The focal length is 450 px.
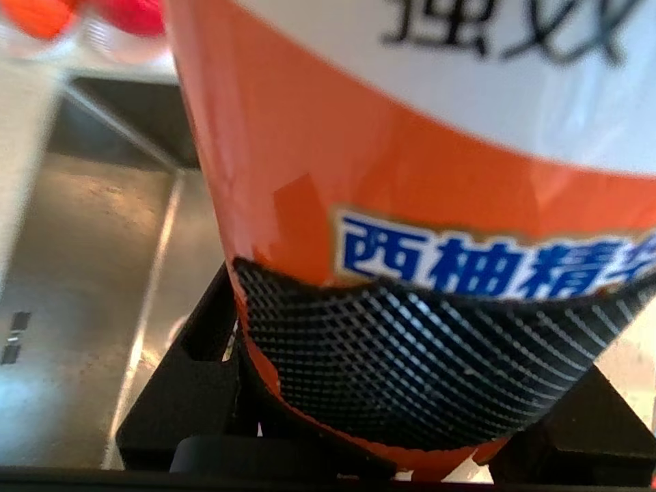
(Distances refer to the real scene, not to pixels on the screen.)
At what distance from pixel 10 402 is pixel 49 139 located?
0.818 ft

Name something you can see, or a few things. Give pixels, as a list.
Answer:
- bottle [432,136]

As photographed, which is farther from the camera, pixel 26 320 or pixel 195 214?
pixel 195 214

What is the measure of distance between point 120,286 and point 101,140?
0.17 m

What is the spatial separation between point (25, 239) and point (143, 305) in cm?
18.8

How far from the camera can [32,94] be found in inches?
16.37

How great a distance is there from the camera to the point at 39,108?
41.1 cm

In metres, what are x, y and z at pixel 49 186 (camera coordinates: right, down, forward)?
(-0.264, -0.056, 0.417)

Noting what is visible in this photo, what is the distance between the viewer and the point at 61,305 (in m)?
0.45

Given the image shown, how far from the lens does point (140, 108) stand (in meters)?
0.42

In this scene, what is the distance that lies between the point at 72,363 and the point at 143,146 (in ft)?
0.82

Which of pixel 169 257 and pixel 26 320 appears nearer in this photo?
pixel 26 320

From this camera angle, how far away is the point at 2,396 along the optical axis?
1.308 feet

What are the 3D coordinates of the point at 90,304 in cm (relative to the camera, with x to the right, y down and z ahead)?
(-26.1, 6.4, 48.4)

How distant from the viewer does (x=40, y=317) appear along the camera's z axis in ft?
1.40

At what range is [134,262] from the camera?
54.0cm

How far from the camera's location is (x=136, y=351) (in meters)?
0.56
